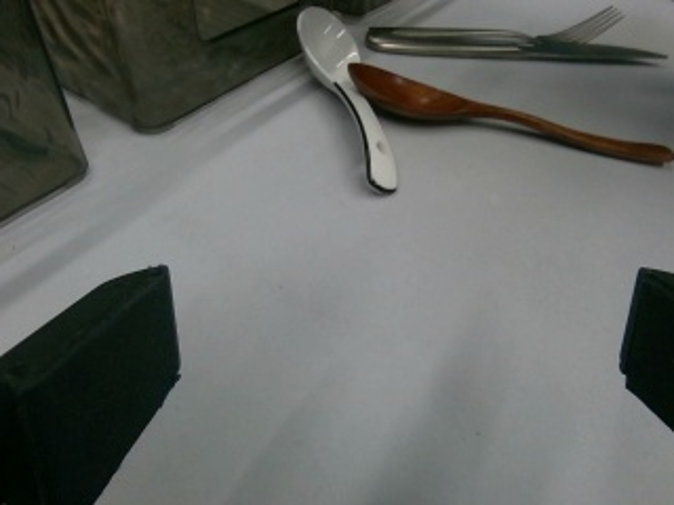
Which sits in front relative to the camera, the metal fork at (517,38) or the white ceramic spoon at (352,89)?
The white ceramic spoon is in front.
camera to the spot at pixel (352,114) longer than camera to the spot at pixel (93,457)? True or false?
true
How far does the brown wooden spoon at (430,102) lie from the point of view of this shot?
23.2 centimeters or so.
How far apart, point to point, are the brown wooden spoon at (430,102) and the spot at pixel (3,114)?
My estimate is 17.9 centimeters.
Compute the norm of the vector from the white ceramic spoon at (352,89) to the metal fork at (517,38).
Just about 17.5 centimeters.
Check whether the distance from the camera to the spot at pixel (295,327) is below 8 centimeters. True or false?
false
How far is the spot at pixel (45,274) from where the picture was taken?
Somewhere near 15.9 centimeters.
